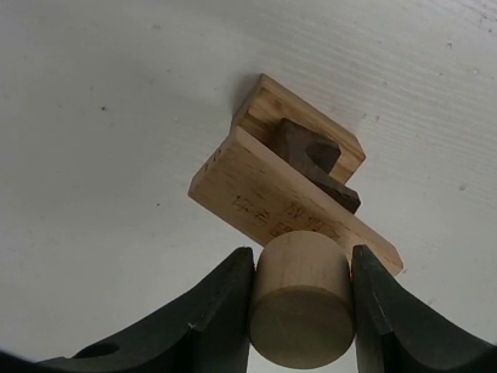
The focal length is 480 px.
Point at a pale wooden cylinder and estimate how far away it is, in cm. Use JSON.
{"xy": [300, 327], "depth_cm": 12.8}
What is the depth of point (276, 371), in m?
0.326
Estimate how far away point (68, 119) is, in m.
0.234
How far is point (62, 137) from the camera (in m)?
0.237
